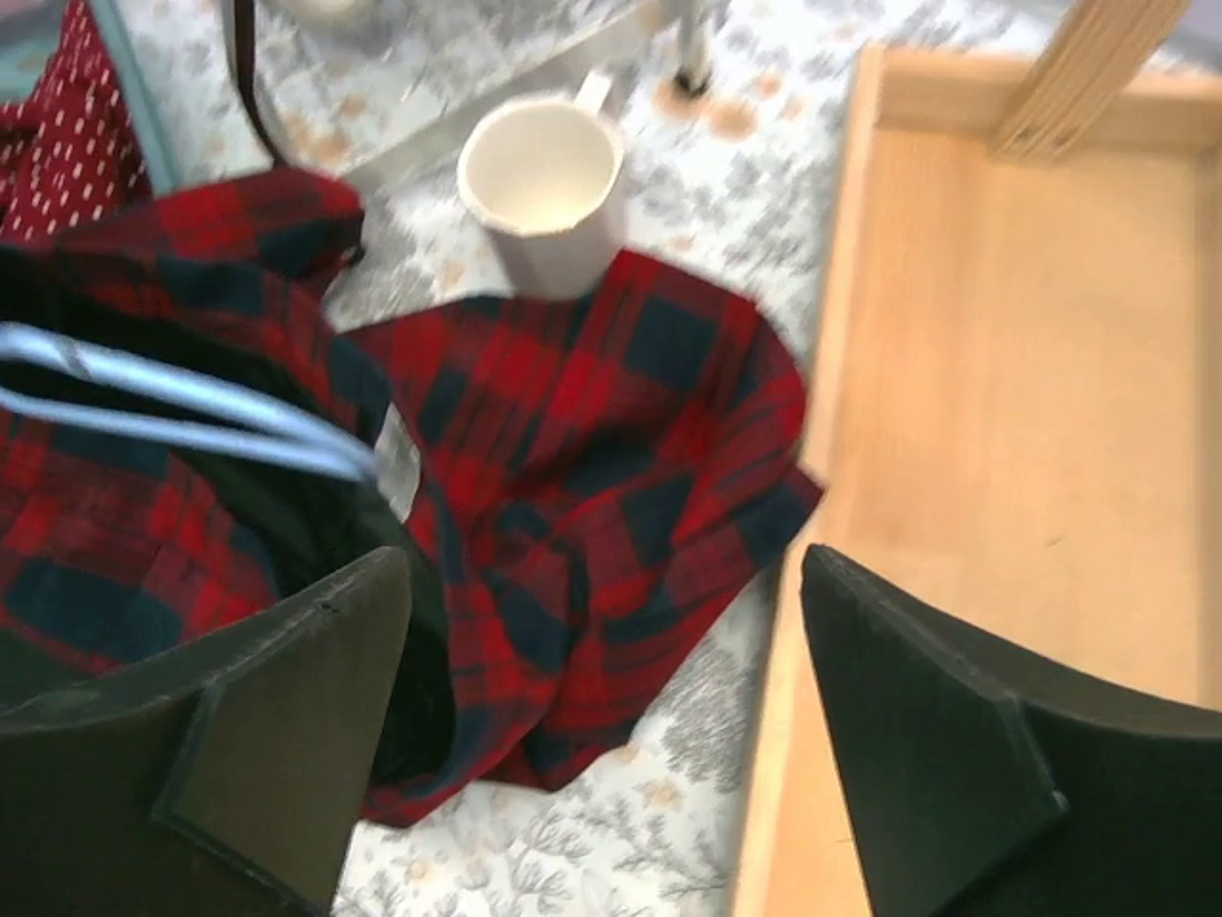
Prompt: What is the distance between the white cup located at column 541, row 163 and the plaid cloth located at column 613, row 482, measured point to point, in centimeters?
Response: 17.1

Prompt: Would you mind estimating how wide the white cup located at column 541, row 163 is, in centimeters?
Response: 7.9

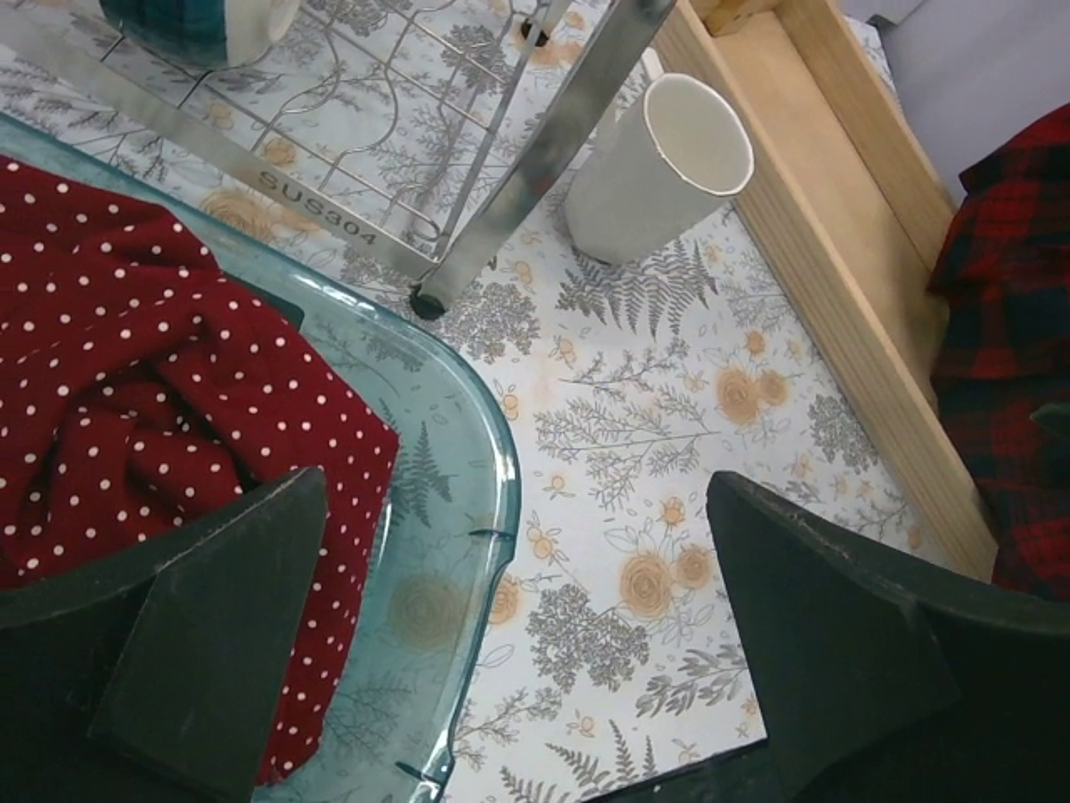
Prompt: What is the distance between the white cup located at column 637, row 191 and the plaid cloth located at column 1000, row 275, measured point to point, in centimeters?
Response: 36.4

